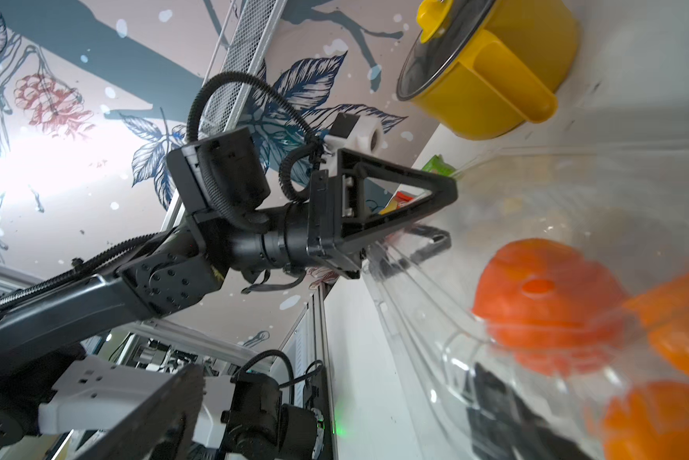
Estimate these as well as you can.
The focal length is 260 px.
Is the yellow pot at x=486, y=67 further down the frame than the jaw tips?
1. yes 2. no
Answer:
2.
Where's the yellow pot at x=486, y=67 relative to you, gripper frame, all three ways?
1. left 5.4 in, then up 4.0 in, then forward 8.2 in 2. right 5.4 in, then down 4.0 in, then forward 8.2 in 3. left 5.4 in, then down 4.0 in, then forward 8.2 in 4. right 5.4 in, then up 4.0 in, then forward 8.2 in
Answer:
4.
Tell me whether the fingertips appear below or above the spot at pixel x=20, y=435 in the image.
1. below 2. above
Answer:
2.
